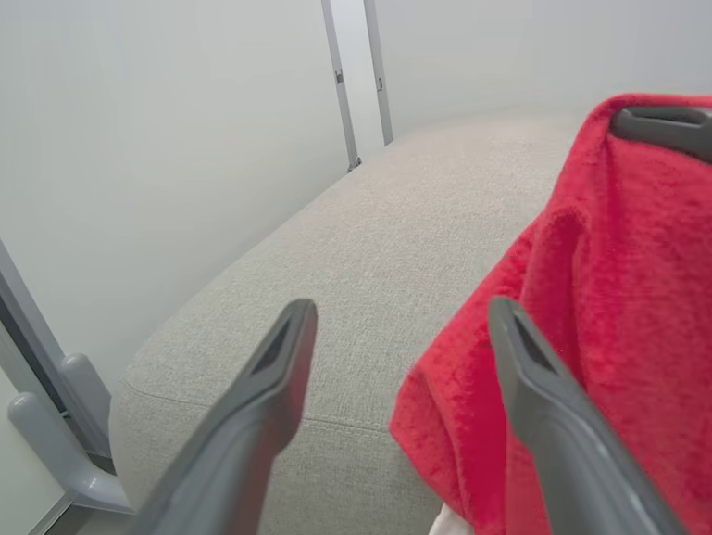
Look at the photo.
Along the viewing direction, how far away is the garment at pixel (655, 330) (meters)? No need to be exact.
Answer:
0.14 m
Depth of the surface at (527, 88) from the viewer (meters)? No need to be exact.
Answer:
1.21 m
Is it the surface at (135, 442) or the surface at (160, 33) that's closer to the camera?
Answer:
the surface at (135, 442)
